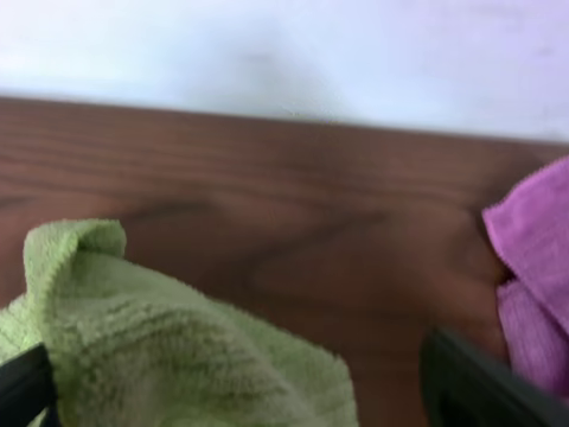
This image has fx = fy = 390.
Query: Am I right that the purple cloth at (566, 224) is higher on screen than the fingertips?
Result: Yes.
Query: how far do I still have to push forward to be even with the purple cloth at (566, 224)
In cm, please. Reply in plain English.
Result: For the fingertips to be even with the purple cloth at (566, 224), the arm must advance 11.3 centimeters.
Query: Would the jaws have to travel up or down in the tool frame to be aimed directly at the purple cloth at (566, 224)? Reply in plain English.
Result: In the gripper frame, the vertical direction toward the purple cloth at (566, 224) is down.
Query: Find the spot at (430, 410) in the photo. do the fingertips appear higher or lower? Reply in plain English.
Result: In the photo, the fingertips appear higher than the spot at (430, 410).
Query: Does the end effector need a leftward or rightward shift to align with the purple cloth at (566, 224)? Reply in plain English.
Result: Measured against the claw, the purple cloth at (566, 224) lies right.
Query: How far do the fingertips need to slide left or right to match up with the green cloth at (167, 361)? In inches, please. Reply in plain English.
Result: To line the gripper up with the green cloth at (167, 361), it needs to move 0.9 inches to the left.
